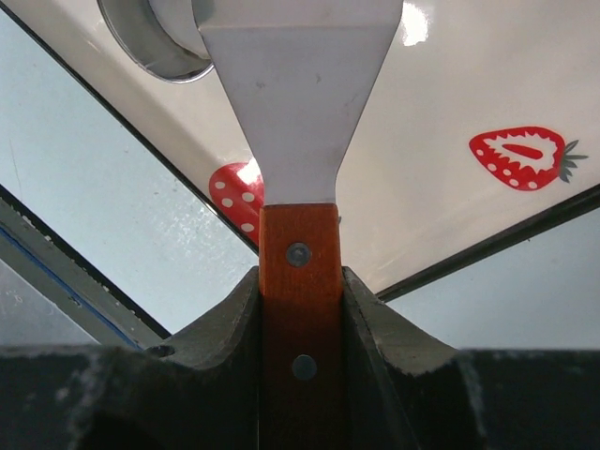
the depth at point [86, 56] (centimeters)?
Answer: Roughly 25.0 centimeters from the viewpoint.
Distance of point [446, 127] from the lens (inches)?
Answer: It's roughly 7.3 inches from the lens.
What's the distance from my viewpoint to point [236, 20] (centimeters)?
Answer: Around 9.3 centimeters.
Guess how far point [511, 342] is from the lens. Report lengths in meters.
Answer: I'd say 0.245 meters.
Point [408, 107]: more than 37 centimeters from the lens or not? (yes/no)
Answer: No
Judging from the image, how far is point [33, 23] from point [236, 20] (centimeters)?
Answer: I get 23.4 centimeters.
